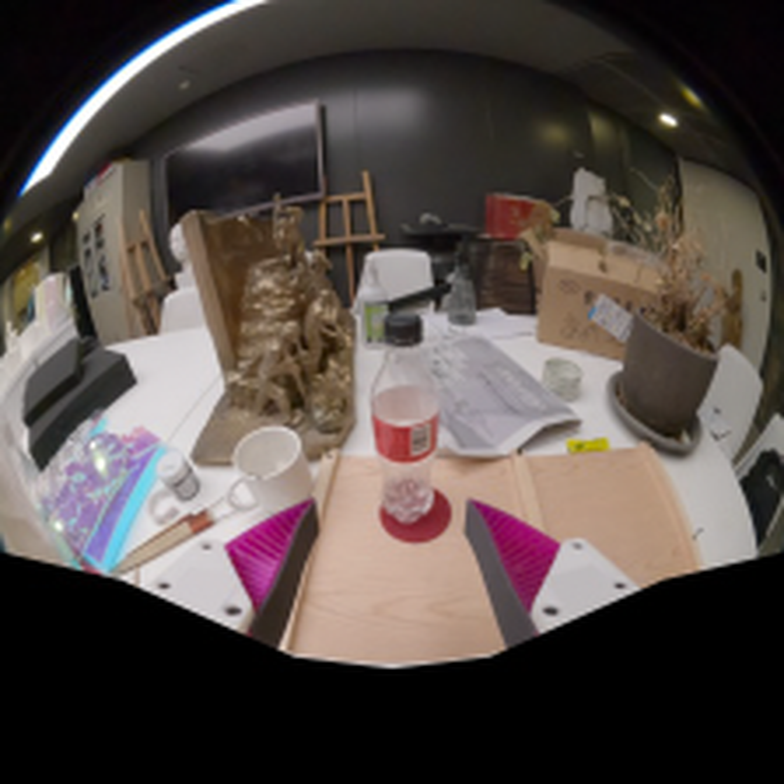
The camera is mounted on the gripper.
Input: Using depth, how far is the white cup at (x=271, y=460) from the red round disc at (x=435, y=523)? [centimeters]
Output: About 23.4 centimeters apart.
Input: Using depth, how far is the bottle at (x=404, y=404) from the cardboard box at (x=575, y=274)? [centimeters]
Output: About 63.7 centimeters apart.
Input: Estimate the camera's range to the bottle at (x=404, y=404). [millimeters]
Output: Estimated at 247 millimeters.
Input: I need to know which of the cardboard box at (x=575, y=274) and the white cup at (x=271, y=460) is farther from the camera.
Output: That would be the cardboard box.
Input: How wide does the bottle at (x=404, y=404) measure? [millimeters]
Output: About 50 millimeters.
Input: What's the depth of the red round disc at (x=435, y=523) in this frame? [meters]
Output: It's about 0.343 meters away.
